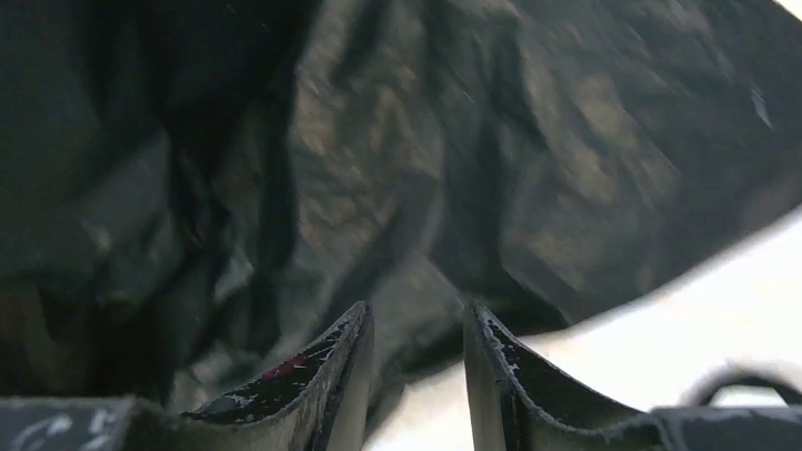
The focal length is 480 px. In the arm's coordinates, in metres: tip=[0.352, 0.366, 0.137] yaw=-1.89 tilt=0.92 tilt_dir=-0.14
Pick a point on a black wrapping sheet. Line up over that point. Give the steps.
Black wrapping sheet: pixel (269, 147)
Where the gripper would land: (456, 294)
Error right in the picture ≈ -0.087 m
Error up in the picture ≈ 0.068 m
Picture right, in the arm's axes = (cos(yaw), sin(yaw)) = (cos(-1.89), sin(-1.89)) = (-0.314, -0.949)
Picture up, in the arm's axes = (-sin(yaw), cos(yaw)) = (0.949, -0.314)
Move = error right * picture right + error up * picture up = -0.087 * (-0.314, -0.949) + 0.068 * (0.949, -0.314) = (0.092, 0.061) m
New position = tip + move = (0.352, 0.366) + (0.092, 0.061) = (0.444, 0.427) m
Length of the move = sqrt(0.092^2 + 0.061^2) = 0.110 m
Lined up before the move (within 0.02 m)? 0.110 >= 0.02, so no
